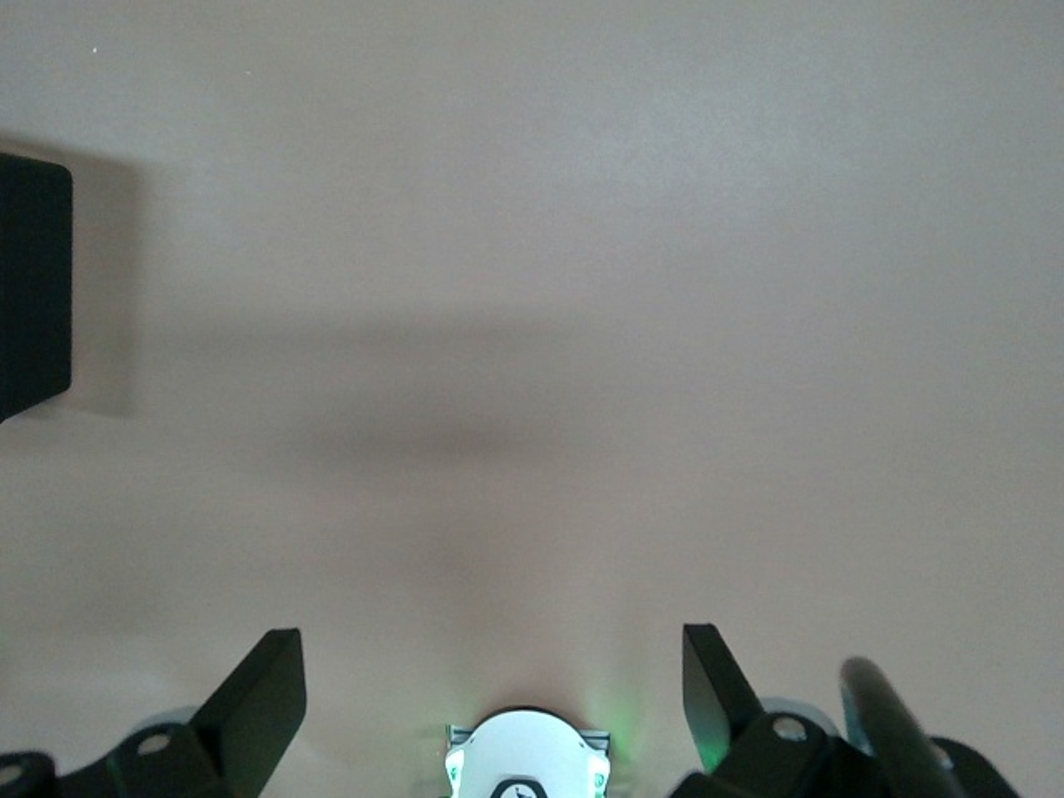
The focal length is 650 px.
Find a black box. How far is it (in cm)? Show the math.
Position in the image: (35, 187)
Edge pixels: (36, 162), (36, 403)
Span in pixels = 403 - 162 = 241 px
Real span ~ 22.0 cm
Depth = focal length * real span / span in pixels = 650 * 22.0 / 241 = 59.3 cm
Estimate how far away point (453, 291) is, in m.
0.611
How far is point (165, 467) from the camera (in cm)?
68.3
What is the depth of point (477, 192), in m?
0.584
